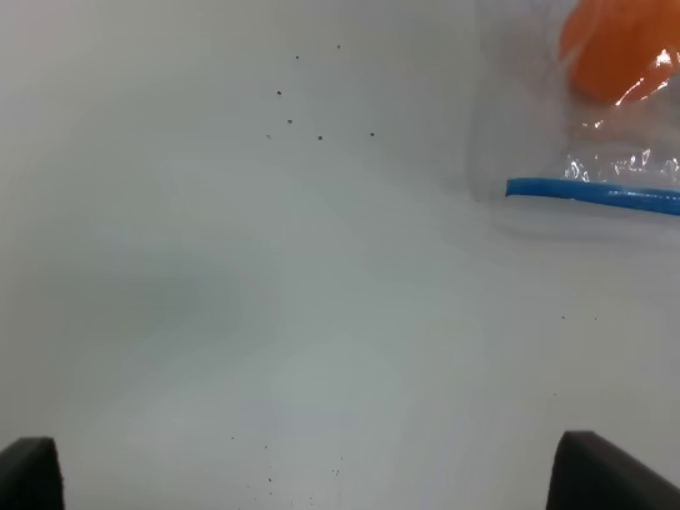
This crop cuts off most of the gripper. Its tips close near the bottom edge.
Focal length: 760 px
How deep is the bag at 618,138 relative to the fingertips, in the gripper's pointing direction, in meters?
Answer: 0.393m
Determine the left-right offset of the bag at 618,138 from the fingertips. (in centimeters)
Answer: right: 21.2cm
